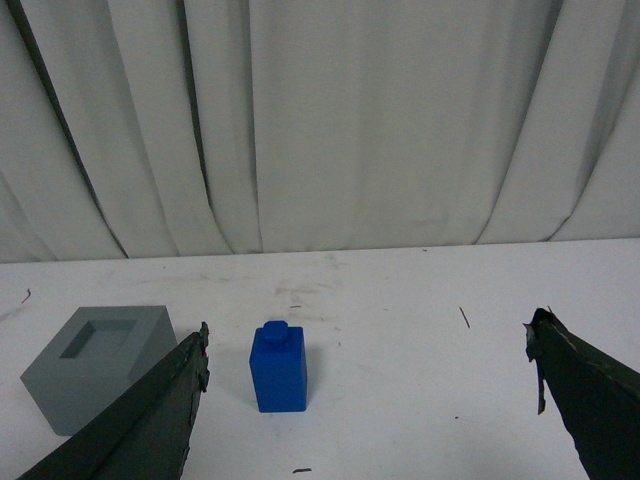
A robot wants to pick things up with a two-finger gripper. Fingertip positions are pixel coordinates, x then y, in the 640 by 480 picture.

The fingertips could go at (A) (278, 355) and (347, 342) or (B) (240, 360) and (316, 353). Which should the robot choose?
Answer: B

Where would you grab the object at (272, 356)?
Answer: [[242, 356], [315, 354]]

